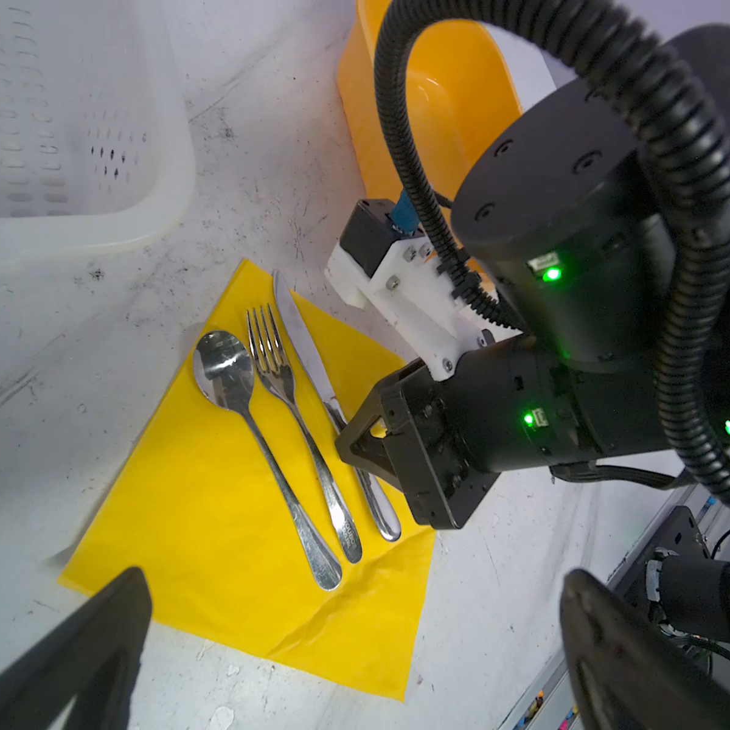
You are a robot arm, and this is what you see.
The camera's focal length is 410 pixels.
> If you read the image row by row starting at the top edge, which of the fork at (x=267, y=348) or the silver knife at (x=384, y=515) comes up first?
the fork
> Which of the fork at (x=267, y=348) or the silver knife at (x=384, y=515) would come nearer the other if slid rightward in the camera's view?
the fork
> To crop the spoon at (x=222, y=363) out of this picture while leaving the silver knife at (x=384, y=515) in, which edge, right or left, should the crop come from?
left
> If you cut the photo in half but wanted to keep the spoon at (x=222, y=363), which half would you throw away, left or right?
right
